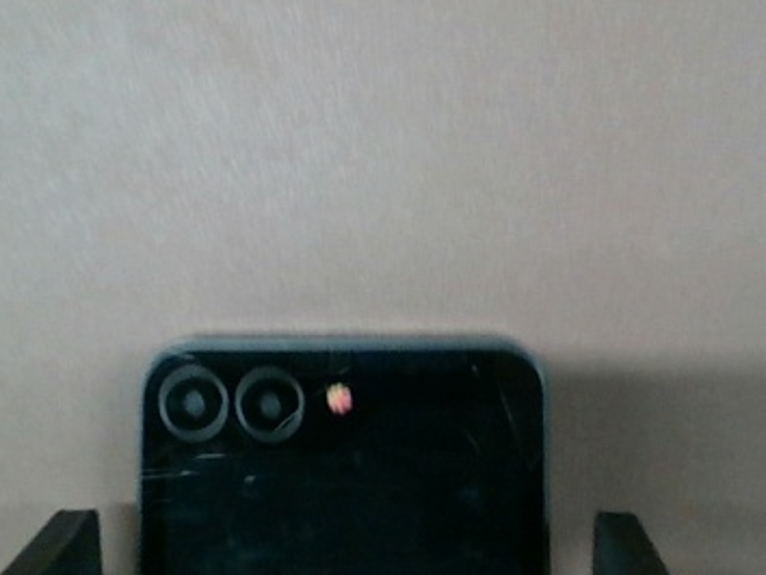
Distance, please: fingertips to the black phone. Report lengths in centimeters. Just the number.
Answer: 1.7
